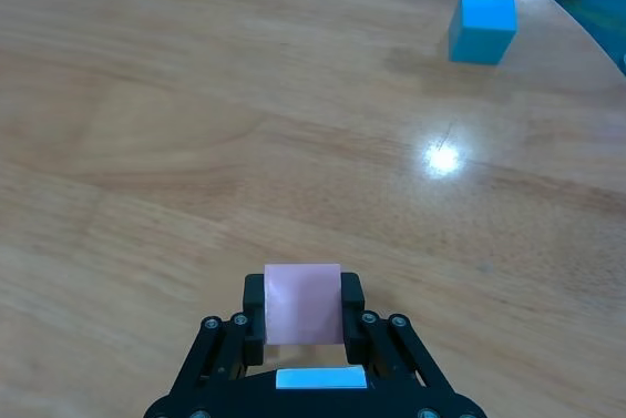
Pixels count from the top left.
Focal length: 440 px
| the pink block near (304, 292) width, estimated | 28 millimetres. |
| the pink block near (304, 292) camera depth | 165 millimetres. |
